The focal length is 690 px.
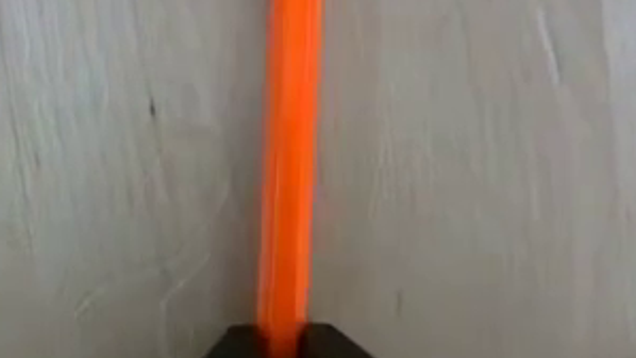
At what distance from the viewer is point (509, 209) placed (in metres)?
0.096

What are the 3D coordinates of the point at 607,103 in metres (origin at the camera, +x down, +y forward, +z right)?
(-0.010, 0.099, 0.038)

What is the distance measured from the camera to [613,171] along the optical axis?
0.325 feet

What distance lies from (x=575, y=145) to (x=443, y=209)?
0.020 meters

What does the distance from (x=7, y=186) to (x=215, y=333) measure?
3.2 centimetres

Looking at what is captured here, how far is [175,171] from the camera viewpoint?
8.4 centimetres

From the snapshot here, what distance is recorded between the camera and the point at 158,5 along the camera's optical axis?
0.083 meters

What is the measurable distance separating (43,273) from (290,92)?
3.9 cm

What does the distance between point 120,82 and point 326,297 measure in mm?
38

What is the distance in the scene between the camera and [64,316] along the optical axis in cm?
8.5

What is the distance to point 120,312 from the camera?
8.5cm

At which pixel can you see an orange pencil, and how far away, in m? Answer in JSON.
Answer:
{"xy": [288, 101], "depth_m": 0.086}

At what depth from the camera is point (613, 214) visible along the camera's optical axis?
0.099m

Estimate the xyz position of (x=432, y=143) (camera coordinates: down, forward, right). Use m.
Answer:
(-0.004, 0.094, 0.014)

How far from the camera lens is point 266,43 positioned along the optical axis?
8.5cm
